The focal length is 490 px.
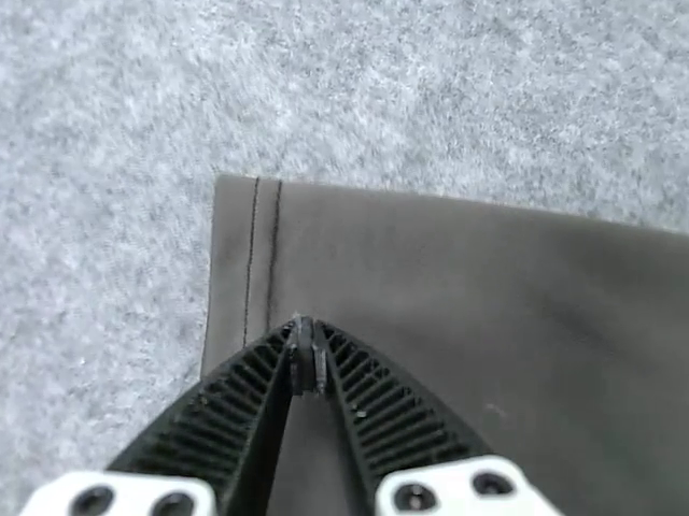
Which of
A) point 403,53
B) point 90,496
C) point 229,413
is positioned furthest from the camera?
point 403,53

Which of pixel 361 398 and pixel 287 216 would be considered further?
pixel 287 216

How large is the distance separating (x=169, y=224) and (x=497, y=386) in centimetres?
10.8

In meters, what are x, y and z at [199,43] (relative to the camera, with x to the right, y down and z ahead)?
(-0.043, -0.069, 0.163)

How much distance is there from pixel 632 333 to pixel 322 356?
89 millimetres

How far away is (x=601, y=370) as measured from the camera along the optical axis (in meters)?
0.137

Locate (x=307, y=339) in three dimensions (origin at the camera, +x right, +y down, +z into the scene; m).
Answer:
(-0.006, 0.022, 0.123)

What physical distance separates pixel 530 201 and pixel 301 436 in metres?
0.100

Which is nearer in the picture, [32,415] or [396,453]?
[396,453]

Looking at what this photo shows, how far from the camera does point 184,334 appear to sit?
5.69 inches

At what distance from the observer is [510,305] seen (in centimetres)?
14.1

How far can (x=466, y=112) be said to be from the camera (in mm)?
161

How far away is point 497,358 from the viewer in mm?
139

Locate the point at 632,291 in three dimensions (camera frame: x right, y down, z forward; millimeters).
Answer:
(85, 11, 139)

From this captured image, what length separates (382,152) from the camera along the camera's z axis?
0.516 ft

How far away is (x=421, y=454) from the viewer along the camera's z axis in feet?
0.270

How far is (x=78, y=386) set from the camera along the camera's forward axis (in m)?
0.141

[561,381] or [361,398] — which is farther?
[561,381]

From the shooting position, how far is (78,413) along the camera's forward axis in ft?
0.458

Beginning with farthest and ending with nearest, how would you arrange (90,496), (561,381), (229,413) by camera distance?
(561,381) → (229,413) → (90,496)

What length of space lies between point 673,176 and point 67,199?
19.2 cm

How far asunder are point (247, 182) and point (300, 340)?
0.182 feet

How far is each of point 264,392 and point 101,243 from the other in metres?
0.079
